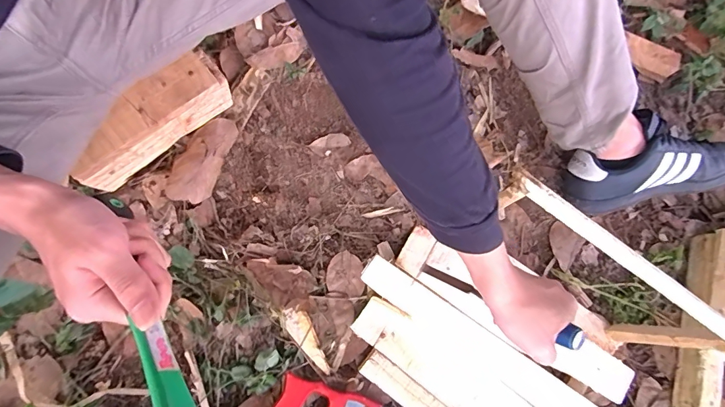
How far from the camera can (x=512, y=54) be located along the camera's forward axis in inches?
20.62

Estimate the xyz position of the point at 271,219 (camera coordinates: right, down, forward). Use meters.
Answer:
(-0.132, 0.024, 0.611)

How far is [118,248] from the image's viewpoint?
0.273 m

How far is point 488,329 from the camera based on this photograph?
1.826 feet

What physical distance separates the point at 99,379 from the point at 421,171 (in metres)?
0.512

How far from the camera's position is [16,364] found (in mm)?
521

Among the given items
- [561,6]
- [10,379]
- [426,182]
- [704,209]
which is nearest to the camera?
[426,182]

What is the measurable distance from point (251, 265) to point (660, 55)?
0.739 metres

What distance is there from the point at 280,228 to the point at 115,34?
12.41 inches

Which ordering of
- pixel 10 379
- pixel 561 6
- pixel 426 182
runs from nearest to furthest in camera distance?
pixel 426 182 → pixel 561 6 → pixel 10 379

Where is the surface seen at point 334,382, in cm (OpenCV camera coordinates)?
(-3.7, 24.1, 55.5)

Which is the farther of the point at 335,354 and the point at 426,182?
the point at 335,354

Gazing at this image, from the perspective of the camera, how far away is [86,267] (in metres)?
0.268

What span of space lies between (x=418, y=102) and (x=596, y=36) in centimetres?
33.4

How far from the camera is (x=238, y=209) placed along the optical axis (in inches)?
24.18

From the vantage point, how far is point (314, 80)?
667 mm

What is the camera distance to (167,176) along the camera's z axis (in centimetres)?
60.2

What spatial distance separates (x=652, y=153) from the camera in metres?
0.572

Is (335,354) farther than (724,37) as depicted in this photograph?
No

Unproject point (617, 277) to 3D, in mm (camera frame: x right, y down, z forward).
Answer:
(381, 111, 616)

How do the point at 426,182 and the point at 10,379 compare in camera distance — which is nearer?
the point at 426,182

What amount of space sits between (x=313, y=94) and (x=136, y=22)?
0.311 meters

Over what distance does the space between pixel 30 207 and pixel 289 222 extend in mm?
351
